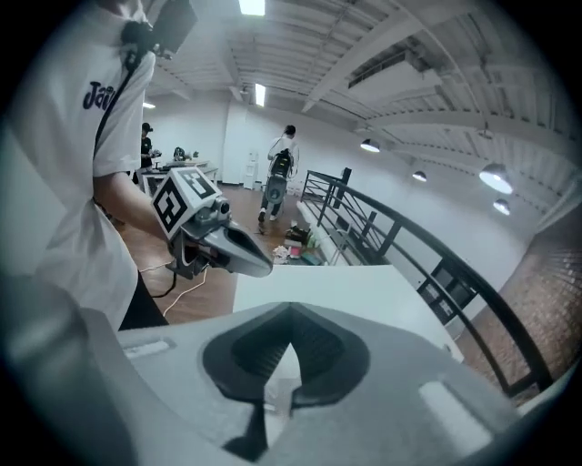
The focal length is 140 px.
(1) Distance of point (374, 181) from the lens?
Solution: Looks like 4924 millimeters.
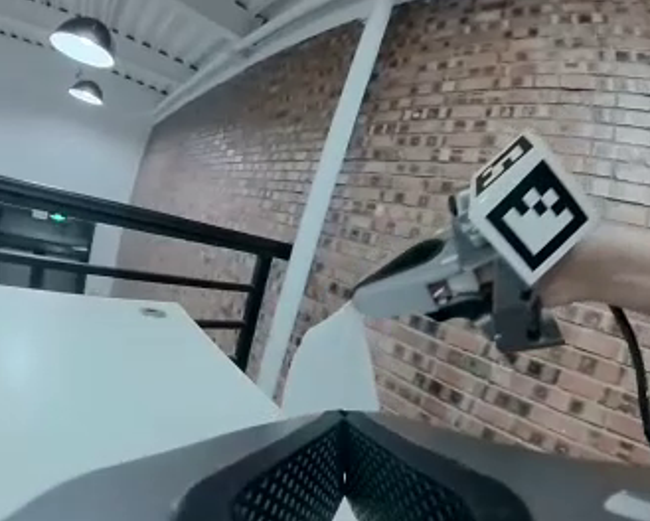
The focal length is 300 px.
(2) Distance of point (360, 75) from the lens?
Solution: Looks like 1166 millimeters.
